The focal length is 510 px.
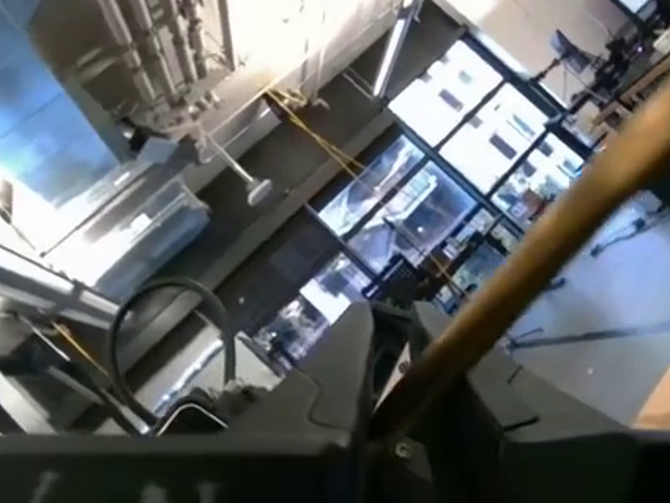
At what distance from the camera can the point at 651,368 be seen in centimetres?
220.4

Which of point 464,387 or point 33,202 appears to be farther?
point 33,202

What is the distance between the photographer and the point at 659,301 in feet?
8.470

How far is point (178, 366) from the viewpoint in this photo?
418.0 cm

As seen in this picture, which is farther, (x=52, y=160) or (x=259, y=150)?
(x=259, y=150)

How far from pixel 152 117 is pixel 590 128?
126.26 inches

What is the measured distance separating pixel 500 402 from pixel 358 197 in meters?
4.346

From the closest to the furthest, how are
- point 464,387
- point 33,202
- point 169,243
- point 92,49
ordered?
point 464,387
point 92,49
point 33,202
point 169,243

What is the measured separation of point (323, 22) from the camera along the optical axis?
3.901 m

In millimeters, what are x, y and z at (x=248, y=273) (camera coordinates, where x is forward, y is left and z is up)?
(4184, 695, -175)

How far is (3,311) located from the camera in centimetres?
333.1

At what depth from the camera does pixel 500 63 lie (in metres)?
4.559

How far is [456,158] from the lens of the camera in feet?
14.491

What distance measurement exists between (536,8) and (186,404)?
4.537 m

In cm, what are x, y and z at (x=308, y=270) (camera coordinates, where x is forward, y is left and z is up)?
(420.2, 21.3, -15.0)

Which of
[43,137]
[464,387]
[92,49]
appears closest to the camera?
[464,387]

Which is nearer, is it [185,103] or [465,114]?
[185,103]

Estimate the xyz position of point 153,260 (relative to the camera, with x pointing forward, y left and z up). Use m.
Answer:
(4.041, 1.407, -0.071)

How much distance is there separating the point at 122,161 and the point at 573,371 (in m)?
2.704

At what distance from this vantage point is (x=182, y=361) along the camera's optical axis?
4.188 metres

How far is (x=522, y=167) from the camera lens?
437.5cm

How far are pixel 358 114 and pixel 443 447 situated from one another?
4.600 m

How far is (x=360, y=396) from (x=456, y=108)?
4745mm
